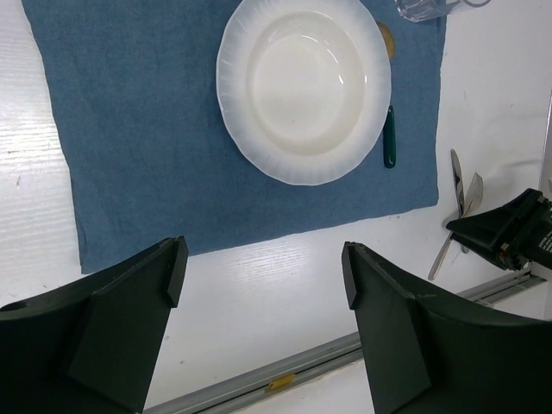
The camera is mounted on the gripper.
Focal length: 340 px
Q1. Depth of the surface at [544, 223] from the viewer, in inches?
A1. Around 17.7 in.

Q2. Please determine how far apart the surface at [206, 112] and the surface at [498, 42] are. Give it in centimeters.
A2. Around 47.9 cm.

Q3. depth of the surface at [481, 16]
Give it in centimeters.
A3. Around 49.1 cm.

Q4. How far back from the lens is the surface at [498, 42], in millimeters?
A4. Around 518 mm.

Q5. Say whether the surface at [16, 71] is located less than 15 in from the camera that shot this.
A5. Yes.

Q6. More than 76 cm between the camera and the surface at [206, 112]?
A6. No.

